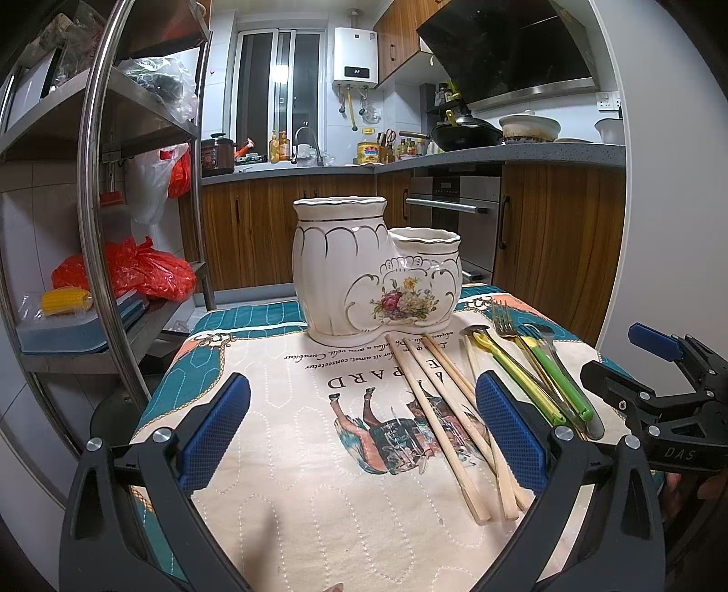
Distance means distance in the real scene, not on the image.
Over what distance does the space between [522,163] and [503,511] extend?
2.403ft

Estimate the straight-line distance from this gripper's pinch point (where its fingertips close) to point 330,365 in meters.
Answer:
0.109

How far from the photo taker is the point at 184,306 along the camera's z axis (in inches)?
55.54

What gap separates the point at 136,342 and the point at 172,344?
0.436 metres

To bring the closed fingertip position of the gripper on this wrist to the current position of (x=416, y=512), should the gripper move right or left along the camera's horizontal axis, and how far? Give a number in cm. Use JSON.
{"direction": "right", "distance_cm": 2.8}

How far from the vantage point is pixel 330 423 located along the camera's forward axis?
6.72 inches

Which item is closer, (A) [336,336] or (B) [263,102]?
(A) [336,336]

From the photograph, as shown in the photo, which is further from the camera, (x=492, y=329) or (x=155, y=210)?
(x=155, y=210)

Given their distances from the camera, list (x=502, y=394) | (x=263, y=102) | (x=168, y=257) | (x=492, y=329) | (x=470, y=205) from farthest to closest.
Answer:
1. (x=263, y=102)
2. (x=470, y=205)
3. (x=168, y=257)
4. (x=492, y=329)
5. (x=502, y=394)

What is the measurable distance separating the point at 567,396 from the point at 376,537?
0.172 meters

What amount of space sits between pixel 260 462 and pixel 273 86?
8.163ft

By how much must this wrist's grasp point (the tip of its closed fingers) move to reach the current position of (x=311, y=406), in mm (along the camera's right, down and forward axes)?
(-35, 41, 55)

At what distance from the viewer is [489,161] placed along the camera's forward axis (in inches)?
26.75

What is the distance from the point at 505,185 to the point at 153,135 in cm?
96.7

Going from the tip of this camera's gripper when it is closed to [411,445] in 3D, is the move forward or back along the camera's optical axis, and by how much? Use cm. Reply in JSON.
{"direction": "forward", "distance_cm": 1.9}

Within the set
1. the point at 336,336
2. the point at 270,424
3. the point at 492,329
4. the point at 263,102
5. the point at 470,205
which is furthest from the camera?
the point at 263,102

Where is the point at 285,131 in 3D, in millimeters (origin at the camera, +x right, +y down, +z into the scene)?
(-603, -1334, 1889)

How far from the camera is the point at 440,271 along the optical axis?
25.3cm

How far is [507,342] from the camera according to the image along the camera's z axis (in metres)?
0.261

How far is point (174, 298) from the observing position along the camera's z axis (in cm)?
48.7

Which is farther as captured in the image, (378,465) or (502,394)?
(378,465)

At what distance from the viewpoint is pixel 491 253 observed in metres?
0.756

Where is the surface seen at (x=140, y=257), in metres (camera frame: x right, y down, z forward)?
(-0.479, -0.089, 0.465)

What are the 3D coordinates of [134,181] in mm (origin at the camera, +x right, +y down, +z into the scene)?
(-767, -397, 656)

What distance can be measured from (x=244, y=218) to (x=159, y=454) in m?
1.618

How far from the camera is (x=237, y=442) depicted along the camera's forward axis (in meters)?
0.148

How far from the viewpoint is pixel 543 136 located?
2.247ft
